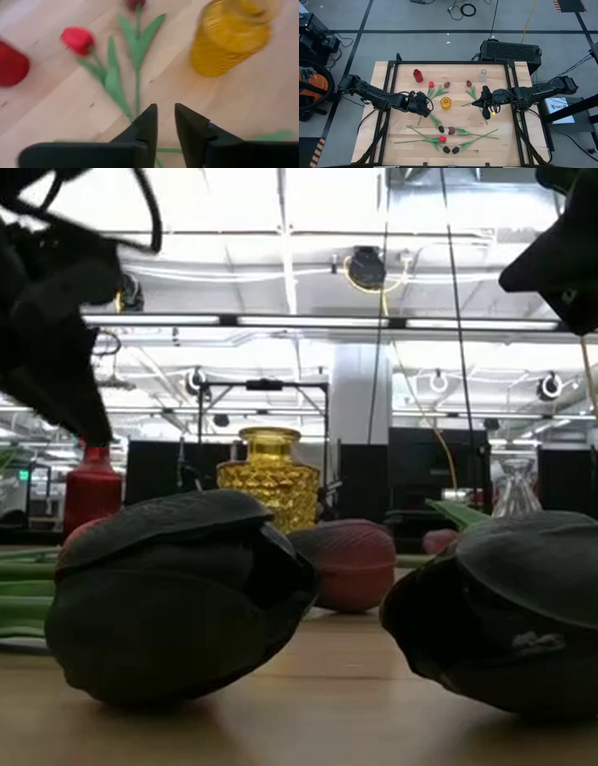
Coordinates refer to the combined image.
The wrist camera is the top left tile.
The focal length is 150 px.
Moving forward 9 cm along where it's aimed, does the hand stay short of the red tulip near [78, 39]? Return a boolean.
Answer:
true
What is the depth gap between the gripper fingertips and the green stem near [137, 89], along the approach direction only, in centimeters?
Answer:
10.1 cm more.
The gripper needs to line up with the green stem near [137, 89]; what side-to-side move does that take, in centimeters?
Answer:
It's 3.0 cm to the left.
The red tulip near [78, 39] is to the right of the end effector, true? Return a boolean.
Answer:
false
